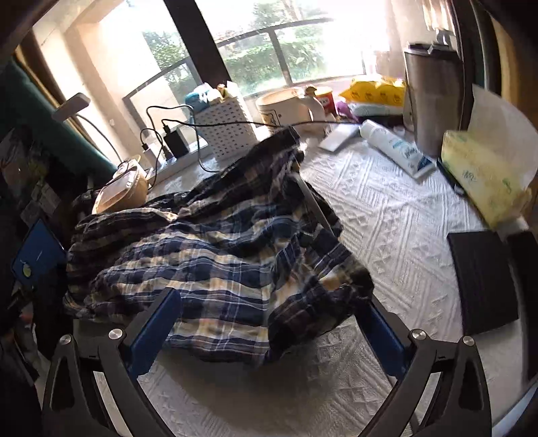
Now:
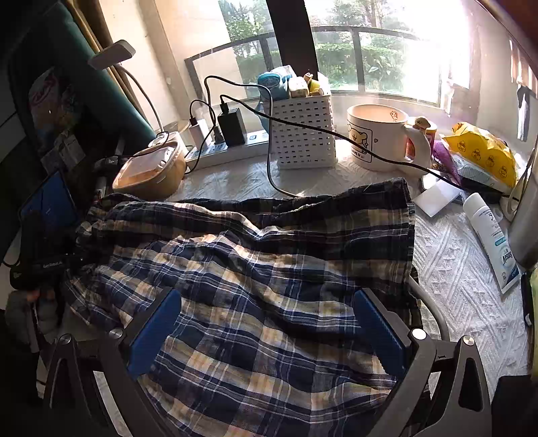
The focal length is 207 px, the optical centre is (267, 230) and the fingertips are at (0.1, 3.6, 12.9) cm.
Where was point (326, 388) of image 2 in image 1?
[270, 281]
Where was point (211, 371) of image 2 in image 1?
[182, 286]
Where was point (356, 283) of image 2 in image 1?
[276, 204]
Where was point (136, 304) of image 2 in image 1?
[127, 274]
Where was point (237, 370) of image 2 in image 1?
[200, 282]
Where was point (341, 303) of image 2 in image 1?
[265, 219]
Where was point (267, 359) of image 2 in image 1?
[221, 271]
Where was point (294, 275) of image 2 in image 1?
[235, 219]
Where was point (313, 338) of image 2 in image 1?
[254, 251]
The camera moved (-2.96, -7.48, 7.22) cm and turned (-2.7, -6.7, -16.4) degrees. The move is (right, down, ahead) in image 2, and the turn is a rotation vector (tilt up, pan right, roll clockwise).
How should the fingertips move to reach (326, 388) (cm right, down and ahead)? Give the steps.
Same point in image 1: (270, 281)
Lens distortion: too large to triangulate
Depth by eye ~ 11.1 cm
Right of the camera ~ 4.2 cm
Down from the camera ~ 11.3 cm
Offset = (right, down, depth) - fingertips = (4.2, 11.3, 11.1) - (0.1, 3.6, 12.9) = (4.1, 7.7, -1.8) cm
If I closed now, would that point be between the fingertips? no
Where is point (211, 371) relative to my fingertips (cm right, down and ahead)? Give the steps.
Same point in image 1: (182, 286)
Lens distortion: too large to triangulate
Depth by eye ~ 11.8 cm
Right of the camera ~ -4.0 cm
Down from the camera ~ 10.0 cm
Offset = (right, down, depth) - fingertips = (-4.0, 10.0, 11.8) - (0.1, 3.6, 12.9) = (-4.1, 6.4, -1.1) cm
If I closed now, would that point be between the fingertips? no
